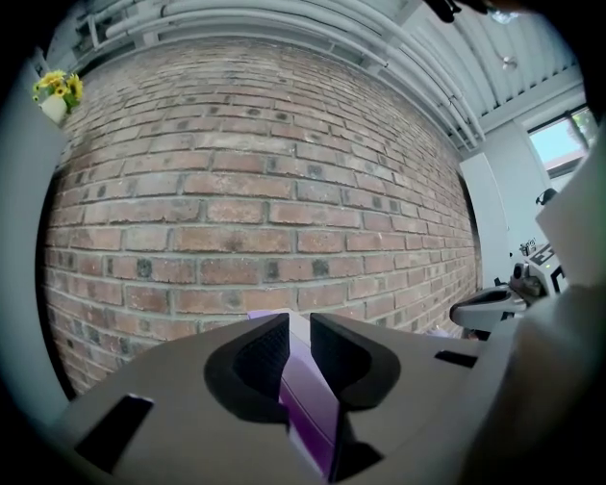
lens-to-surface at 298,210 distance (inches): 12.3
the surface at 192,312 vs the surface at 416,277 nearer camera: surface at 192,312
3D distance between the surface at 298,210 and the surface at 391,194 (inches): 13.5
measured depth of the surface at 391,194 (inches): 16.9
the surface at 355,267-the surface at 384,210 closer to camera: surface at 355,267
